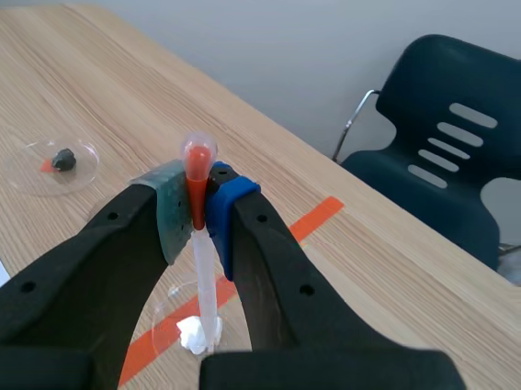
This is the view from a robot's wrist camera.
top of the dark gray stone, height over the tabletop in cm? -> Approx. 2 cm
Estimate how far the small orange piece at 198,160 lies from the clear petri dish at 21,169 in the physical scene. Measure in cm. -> Approx. 35 cm
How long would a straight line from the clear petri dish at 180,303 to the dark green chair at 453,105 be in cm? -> Approx. 86 cm
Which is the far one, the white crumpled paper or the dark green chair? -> The dark green chair
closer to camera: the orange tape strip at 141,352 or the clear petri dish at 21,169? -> The orange tape strip
